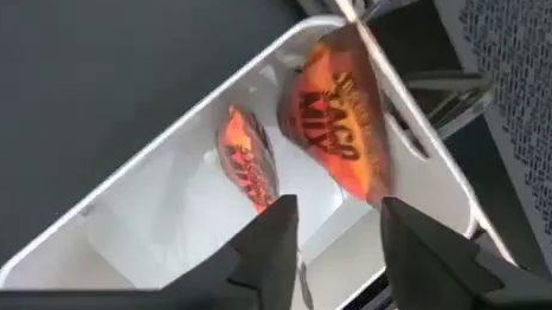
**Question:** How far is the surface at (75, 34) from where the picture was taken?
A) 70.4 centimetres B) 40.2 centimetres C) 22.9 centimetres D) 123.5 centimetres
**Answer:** C) 22.9 centimetres

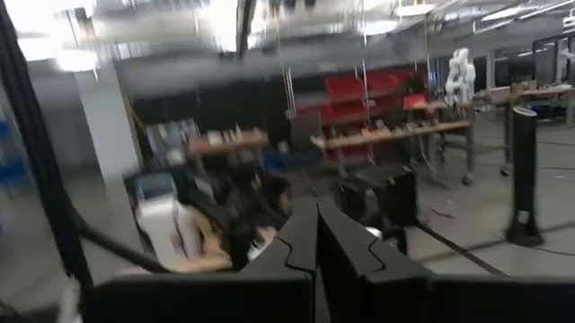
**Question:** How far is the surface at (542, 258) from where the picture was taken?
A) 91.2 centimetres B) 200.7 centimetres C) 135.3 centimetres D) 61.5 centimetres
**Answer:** B) 200.7 centimetres

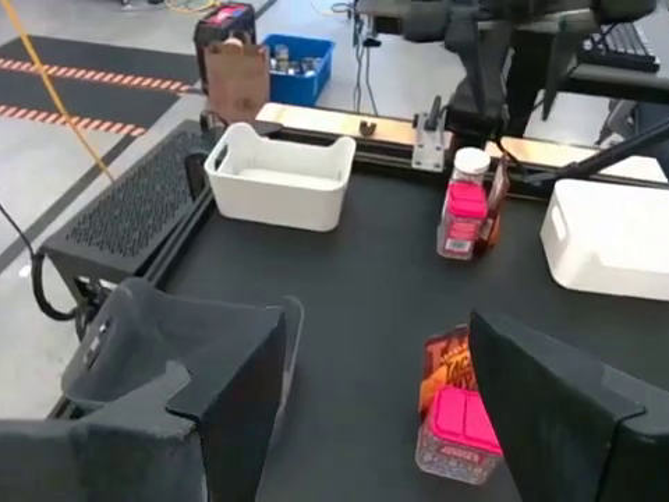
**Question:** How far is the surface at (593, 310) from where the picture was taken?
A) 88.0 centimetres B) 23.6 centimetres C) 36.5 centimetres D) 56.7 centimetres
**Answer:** D) 56.7 centimetres

